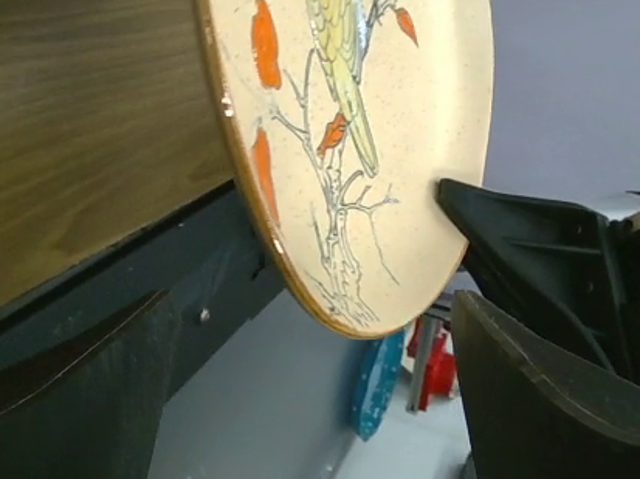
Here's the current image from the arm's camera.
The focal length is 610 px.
What's the depth to the spot at pixel <519, 166> (centimeters)? Number only.
Answer:
75.7
distance the spot at pixel <515, 451> and the spot at pixel <538, 234>
(in centimeters) Number only.
Answer:
19.4
Find the distance between the spot at pixel <515, 451> and the camera. (in centimeters) Number only.
Answer:
9.8
Which one is less deep in the scene, the spot at pixel <113, 379> or the spot at pixel <538, 234>?
Answer:
spot at pixel <113, 379>
Which is farther from the spot the photo was taken from, the spot at pixel <151, 165> or the spot at pixel <561, 354>?
Answer:
spot at pixel <151, 165>
